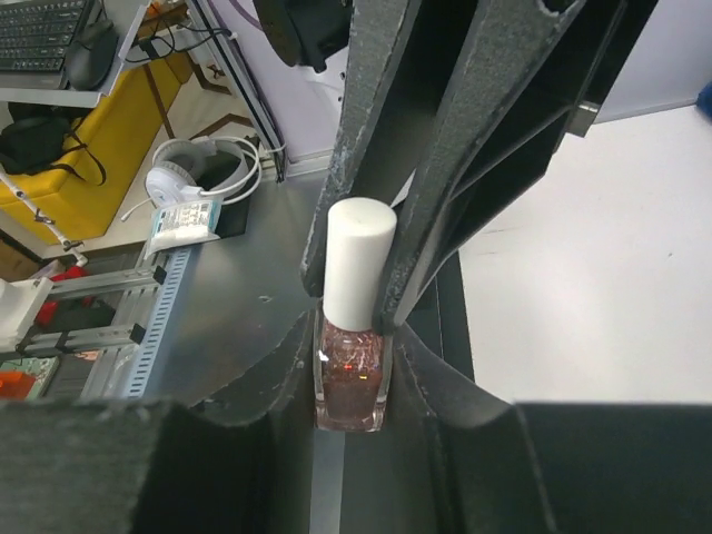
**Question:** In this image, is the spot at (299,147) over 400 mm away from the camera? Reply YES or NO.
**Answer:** YES

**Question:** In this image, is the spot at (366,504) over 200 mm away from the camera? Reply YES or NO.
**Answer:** YES

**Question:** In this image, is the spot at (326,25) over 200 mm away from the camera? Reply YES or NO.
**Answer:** YES

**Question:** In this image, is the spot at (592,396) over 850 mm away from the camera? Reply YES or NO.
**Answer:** NO

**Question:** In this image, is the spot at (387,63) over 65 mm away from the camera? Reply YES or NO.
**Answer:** YES

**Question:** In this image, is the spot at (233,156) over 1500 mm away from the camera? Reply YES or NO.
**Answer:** NO

